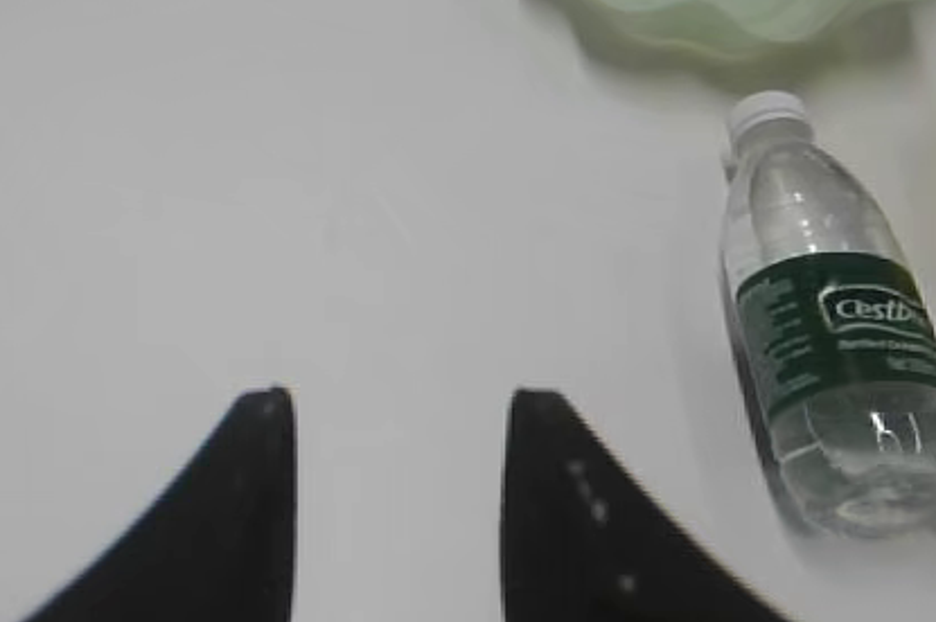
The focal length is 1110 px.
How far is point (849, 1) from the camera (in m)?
0.489
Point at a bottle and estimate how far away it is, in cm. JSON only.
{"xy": [871, 429], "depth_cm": 33.3}
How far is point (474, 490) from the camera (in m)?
0.372
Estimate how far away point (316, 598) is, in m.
0.349
